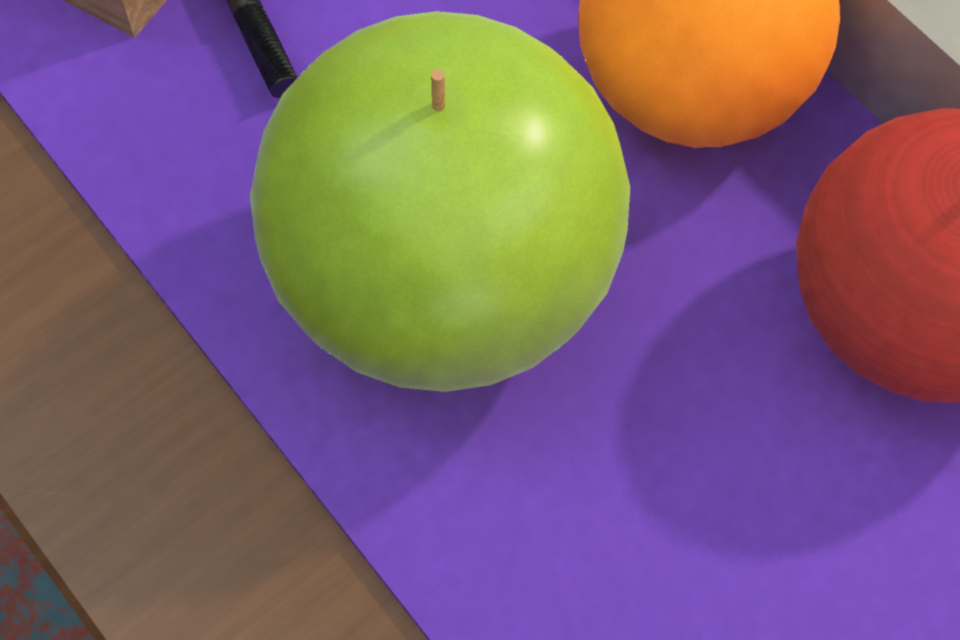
Range to the bolt @ (263,45)? Use centimeters. Leave out the unit.
=> 36.9
How far is the surface at (689,351) from where the picture was taken? Use centimeters. Leave out the unit.
=> 34.6
If I'm looking through this camera, how far away is the surface at (728,107)? Use centimeters. Leave out the unit.
=> 33.4
Do you think the surface at (506,15) or the surface at (863,586) is closer to the camera?
=> surface at (863,586)
Tell me the distance from the viewpoint to the surface at (903,48). Use centimeters. Leave out the unit.
=> 34.9
